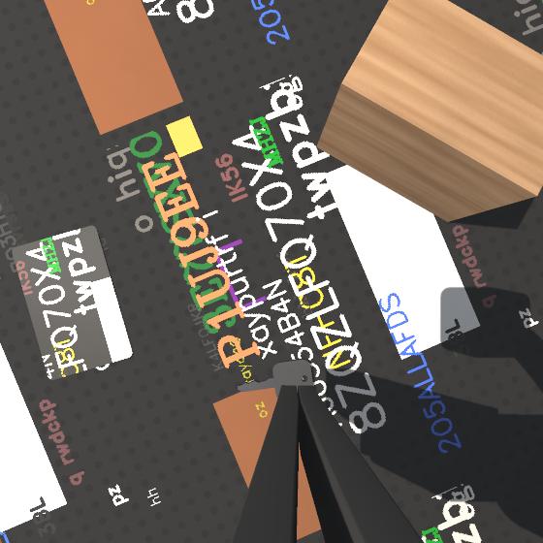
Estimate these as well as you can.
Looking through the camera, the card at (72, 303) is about eighteen centimetres away.
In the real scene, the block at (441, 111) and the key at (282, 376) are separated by sixteen centimetres, point to point.
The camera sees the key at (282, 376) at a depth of eighteen centimetres.
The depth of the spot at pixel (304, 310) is nineteen centimetres.
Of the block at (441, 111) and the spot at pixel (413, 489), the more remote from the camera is the spot at pixel (413, 489).
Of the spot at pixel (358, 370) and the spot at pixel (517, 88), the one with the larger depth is the spot at pixel (358, 370).
